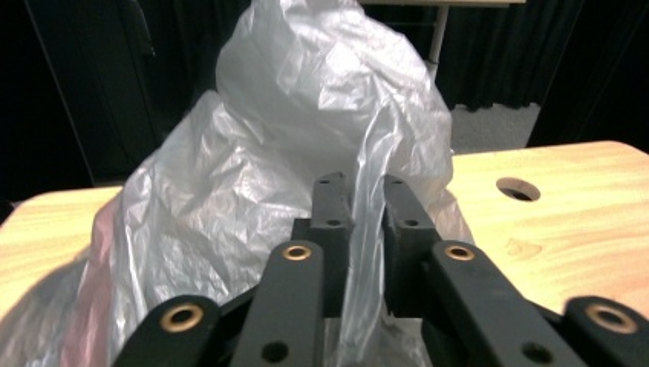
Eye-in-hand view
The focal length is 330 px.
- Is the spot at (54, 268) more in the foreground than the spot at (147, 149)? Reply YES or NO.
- YES
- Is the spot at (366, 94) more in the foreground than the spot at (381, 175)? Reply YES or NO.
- NO
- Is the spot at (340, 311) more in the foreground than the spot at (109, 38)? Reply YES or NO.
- YES
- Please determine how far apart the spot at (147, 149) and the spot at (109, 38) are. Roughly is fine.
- Approximately 40 cm.
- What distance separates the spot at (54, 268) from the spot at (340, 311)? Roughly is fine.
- ~30 cm
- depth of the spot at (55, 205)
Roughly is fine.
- It's 34 cm away.
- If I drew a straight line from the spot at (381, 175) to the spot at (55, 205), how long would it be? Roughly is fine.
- Looks like 38 cm.
